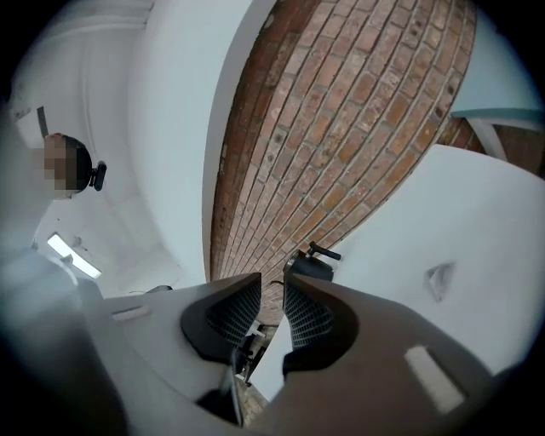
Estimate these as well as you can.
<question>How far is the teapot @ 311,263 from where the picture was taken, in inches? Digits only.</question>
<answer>16.0</answer>
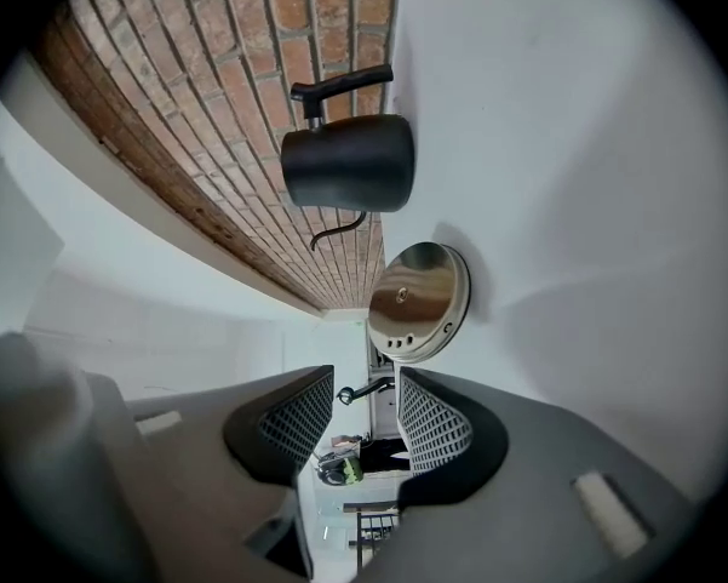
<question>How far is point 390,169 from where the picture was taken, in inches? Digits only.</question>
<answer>6.7</answer>
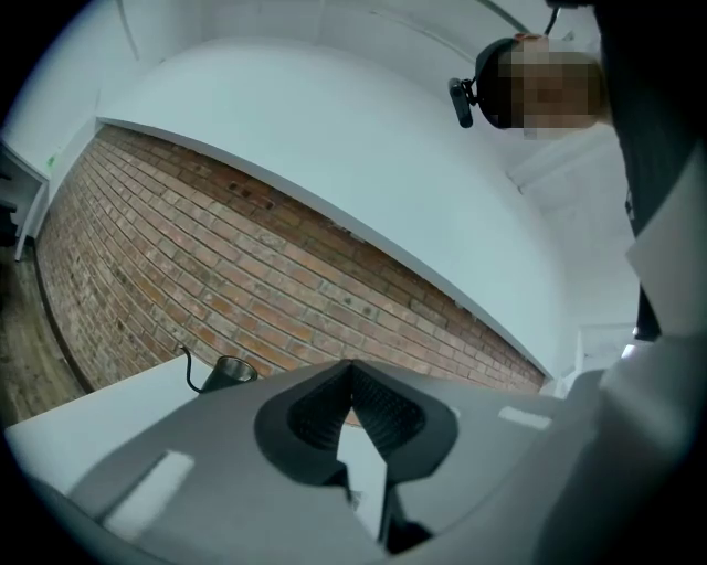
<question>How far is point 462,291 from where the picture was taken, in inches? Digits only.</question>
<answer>23.2</answer>
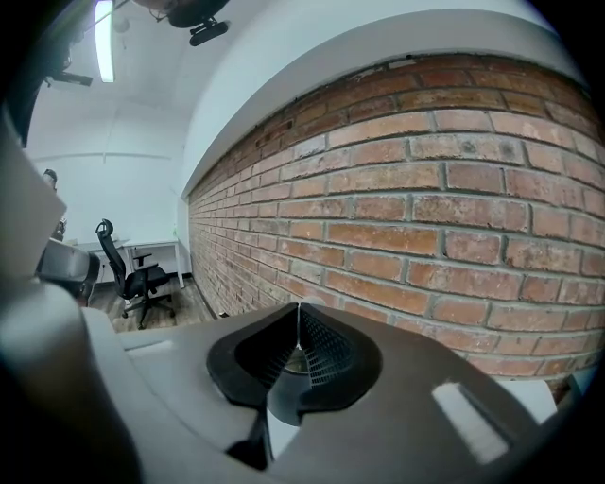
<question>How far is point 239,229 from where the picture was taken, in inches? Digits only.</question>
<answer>25.2</answer>
